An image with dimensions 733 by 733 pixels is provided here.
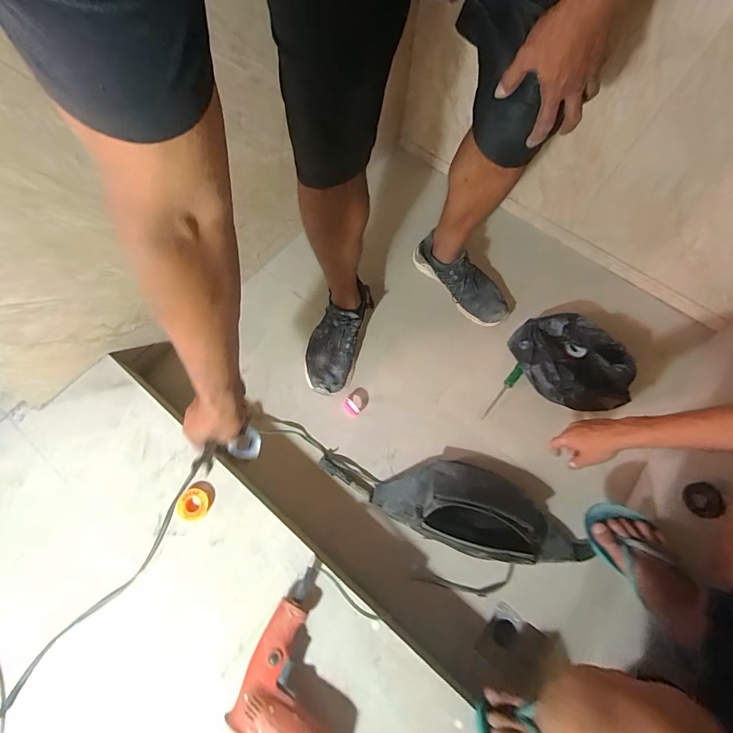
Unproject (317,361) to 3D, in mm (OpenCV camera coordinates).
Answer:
(-115, -13, 895)

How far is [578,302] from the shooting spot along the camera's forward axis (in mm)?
1058

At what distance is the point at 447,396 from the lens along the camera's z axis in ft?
3.061

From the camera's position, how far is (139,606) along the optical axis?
628 mm

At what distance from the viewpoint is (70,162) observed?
50.2cm

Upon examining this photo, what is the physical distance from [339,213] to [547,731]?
69.8cm

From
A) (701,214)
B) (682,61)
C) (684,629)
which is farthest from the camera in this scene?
(701,214)

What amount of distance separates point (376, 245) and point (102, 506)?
84.1 centimetres

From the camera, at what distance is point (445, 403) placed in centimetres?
92.4

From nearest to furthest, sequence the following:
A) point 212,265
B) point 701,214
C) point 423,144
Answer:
point 212,265 < point 701,214 < point 423,144

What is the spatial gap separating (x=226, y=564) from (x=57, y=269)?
0.549 metres

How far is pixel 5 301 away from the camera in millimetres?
545

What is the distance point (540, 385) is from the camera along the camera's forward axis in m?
0.905

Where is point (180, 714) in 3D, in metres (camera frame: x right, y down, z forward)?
(-0.284, 0.524, 0.603)

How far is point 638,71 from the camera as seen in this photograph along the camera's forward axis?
28.16 inches

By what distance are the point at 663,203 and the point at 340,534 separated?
38.69 inches

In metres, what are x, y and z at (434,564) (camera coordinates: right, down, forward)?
(0.132, 0.390, 0.797)

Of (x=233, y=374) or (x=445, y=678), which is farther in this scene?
(x=445, y=678)

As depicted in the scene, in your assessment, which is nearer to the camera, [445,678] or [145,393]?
[445,678]

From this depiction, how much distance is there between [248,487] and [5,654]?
0.413 metres

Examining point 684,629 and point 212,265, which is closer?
point 212,265

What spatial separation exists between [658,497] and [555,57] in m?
0.783

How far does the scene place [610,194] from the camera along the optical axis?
91.4 cm
